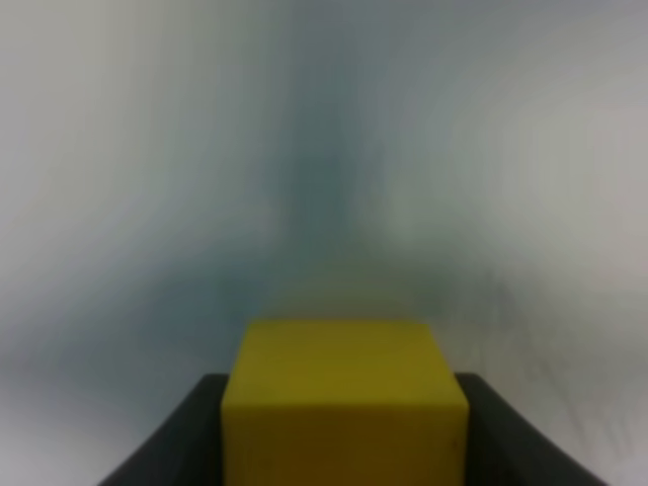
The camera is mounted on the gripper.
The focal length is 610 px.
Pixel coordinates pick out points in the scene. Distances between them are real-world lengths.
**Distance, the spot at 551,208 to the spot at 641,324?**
4 cm

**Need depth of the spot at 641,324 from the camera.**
15 cm

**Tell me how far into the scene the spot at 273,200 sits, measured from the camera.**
14 cm

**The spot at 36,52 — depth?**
14 cm

